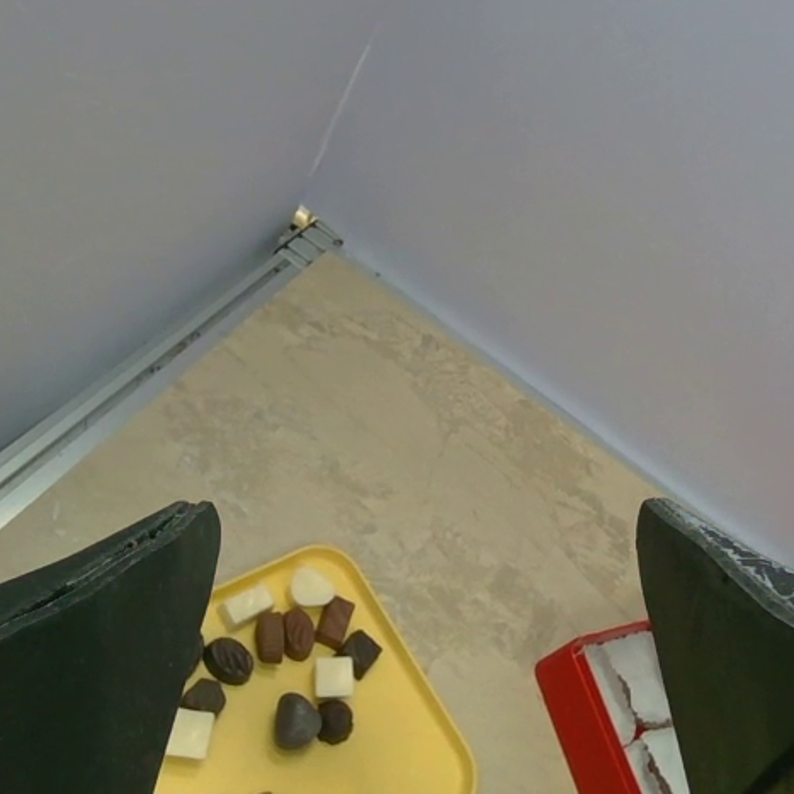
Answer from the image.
Question: Which way does the chocolate at pixel <225, 657> travel if it's shoved inward, toward the photo's middle, left or right?
Answer: Right.

Question: If the next step is backing off from the chocolate at pixel <225, 657>, which way, right or left in the camera image, should the gripper head?
Answer: Right.

